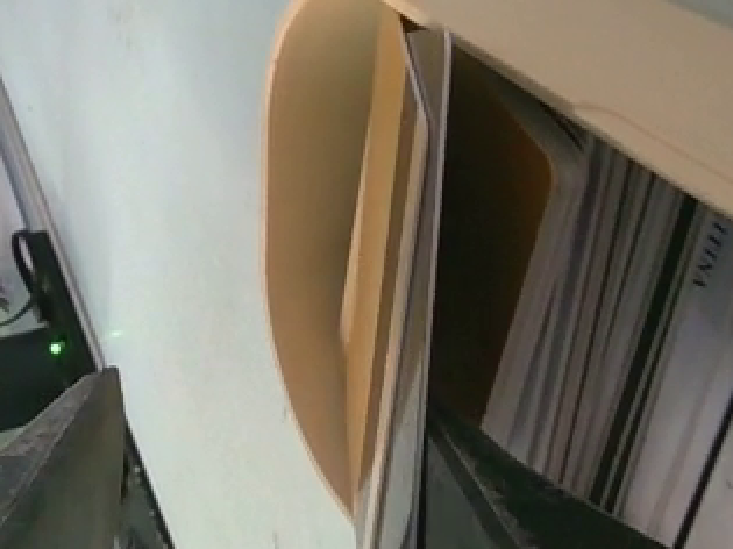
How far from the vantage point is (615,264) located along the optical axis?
142mm

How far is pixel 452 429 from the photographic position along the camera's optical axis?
0.12 metres

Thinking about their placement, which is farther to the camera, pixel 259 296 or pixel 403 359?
pixel 259 296

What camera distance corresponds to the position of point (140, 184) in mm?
443

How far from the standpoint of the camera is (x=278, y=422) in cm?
34.6

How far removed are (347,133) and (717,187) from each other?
9.4 centimetres

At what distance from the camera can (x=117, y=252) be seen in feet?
1.67

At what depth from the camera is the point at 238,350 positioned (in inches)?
14.52

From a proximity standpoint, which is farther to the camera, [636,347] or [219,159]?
[219,159]

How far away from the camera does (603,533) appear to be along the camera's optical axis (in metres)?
0.09

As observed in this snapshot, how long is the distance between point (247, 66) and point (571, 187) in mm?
187

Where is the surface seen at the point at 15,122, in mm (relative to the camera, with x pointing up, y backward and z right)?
(114, -727, -263)

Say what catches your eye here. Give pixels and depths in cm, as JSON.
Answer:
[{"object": "cards", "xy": [410, 282], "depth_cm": 13.1}]

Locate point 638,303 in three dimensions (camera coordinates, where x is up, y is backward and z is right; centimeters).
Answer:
(-0.4, -14.6, 3.8)

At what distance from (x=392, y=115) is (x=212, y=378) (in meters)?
0.26

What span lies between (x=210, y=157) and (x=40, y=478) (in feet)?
0.87

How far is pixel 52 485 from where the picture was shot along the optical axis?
0.10 metres

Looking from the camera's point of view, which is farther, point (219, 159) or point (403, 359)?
point (219, 159)
